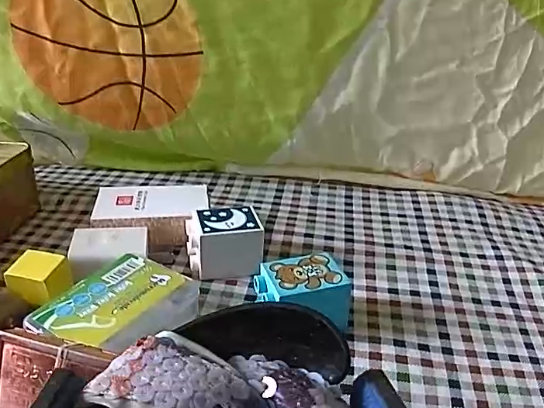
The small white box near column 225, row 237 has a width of 4.3 centimetres.
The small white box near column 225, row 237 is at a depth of 26.8 centimetres.
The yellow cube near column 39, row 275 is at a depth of 23.5 centimetres.
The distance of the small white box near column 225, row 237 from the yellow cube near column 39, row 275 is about 10.4 centimetres.
